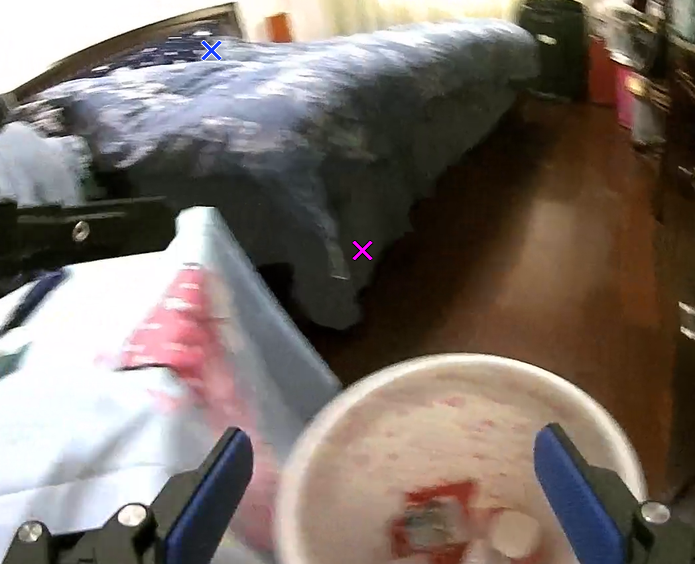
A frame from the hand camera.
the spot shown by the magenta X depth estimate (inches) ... 32.2
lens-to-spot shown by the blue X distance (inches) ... 84.0
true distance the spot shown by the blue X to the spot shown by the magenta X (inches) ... 83.0
